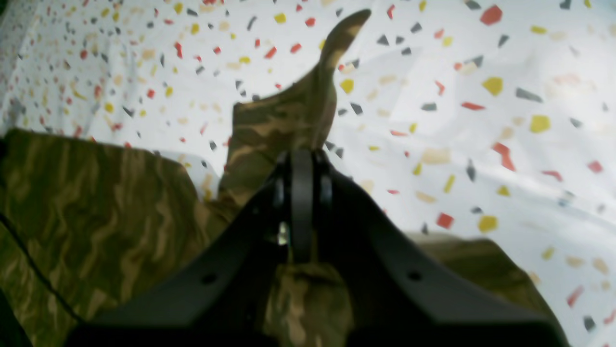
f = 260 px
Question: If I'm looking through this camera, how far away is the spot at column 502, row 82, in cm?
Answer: The camera is 17.7 centimetres from the spot at column 502, row 82.

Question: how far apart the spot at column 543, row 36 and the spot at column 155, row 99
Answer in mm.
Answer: roughly 341 millimetres

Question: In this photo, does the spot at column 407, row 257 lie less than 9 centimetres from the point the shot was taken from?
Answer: Yes

